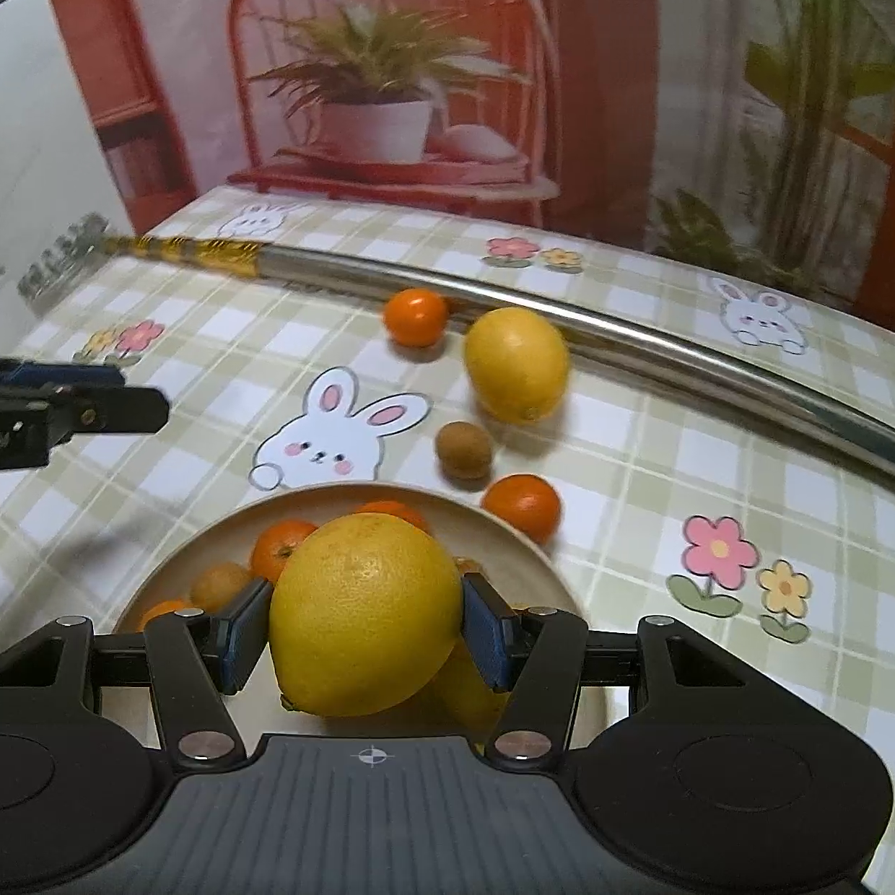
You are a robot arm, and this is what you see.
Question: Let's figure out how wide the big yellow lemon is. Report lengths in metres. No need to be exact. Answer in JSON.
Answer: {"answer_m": 0.05}

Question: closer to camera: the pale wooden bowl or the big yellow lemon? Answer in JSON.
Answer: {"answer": "big yellow lemon"}

